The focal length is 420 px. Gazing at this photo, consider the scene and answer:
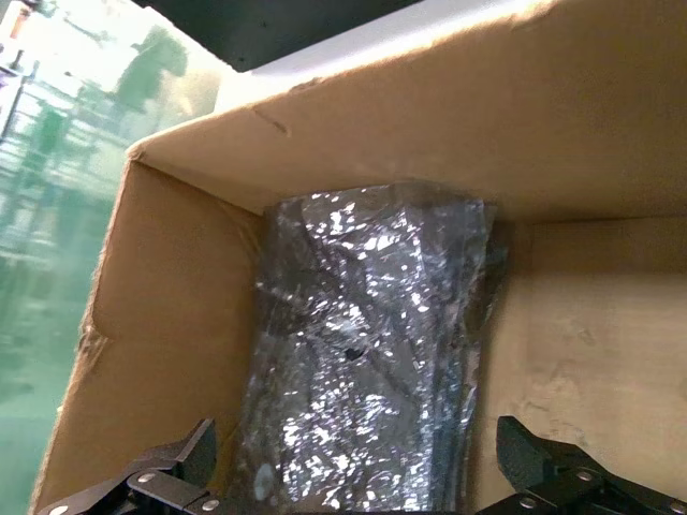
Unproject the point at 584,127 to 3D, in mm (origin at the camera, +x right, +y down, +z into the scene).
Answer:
(86, -46, 148)

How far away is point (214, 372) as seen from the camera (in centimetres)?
27.8

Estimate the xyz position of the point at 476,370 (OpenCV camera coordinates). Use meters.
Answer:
(0.069, 0.059, 0.214)

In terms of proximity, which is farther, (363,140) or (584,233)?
(584,233)

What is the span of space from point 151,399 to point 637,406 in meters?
0.251

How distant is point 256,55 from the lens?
46.6cm

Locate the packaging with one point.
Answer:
(370,354)

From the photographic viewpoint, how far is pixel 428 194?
22.2 centimetres

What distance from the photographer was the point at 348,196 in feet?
0.786

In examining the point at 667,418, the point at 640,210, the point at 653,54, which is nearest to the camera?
the point at 653,54

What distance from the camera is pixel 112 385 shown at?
9.00 inches

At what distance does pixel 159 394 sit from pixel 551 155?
0.797 ft

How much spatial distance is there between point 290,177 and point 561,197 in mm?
141

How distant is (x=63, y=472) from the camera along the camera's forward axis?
0.689ft

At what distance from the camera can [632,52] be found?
0.370 ft

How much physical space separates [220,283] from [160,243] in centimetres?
5.0

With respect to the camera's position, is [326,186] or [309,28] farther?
[309,28]

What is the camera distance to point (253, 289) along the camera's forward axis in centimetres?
30.4
